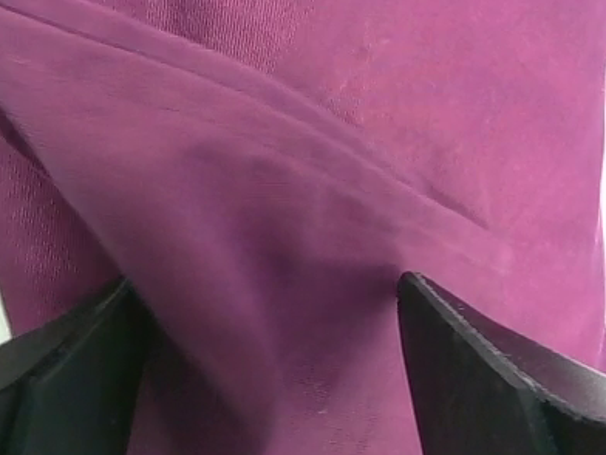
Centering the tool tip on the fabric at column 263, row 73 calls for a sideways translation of 2 millimeters to the left.
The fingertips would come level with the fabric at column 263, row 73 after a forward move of 41 millimeters.
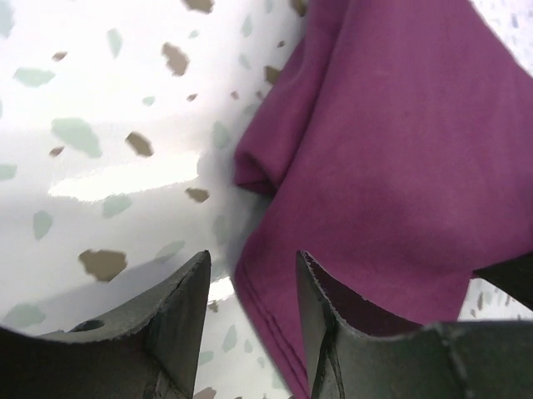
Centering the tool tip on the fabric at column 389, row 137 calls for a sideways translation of 73 millimeters to the right.
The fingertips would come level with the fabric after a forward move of 63 millimeters.
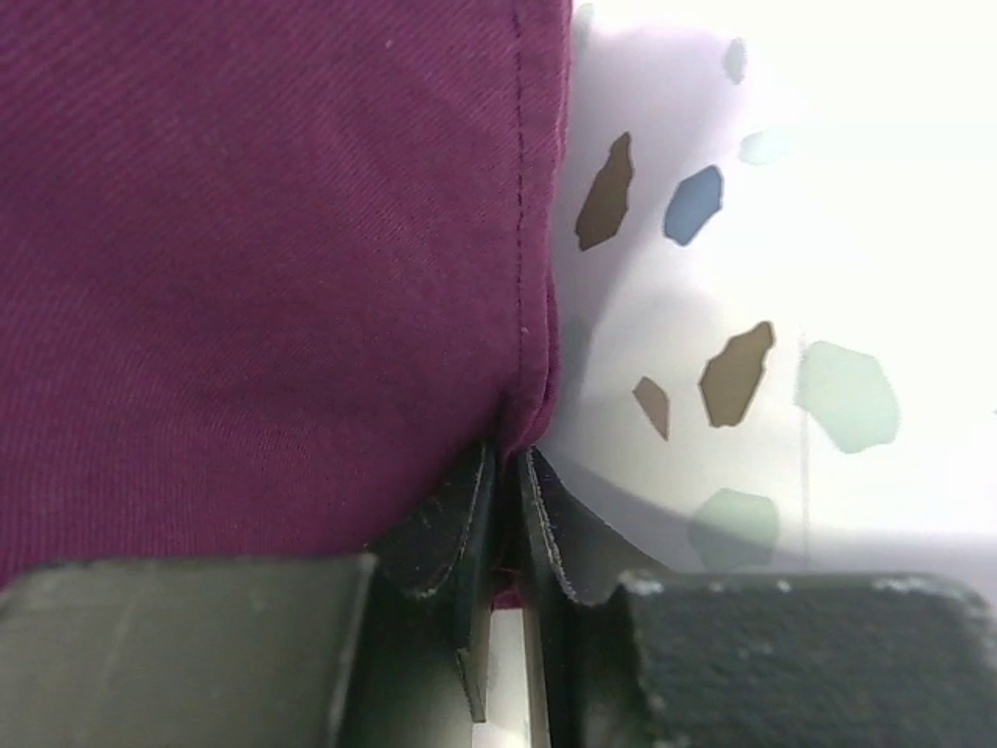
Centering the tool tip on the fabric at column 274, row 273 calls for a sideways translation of 31 millimeters to the left.
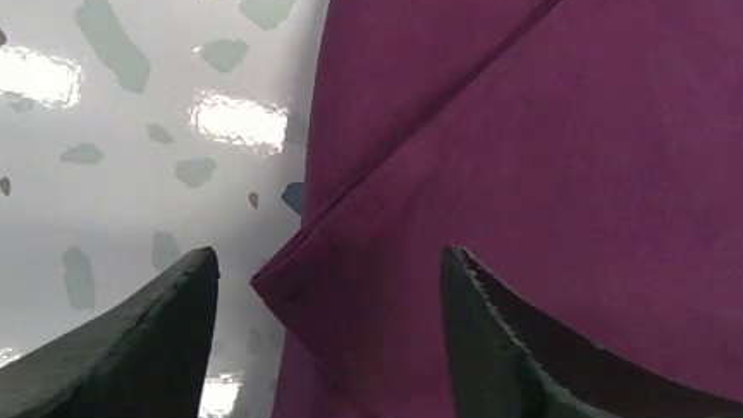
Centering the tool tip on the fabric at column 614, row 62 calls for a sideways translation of 102 millimeters to the right.
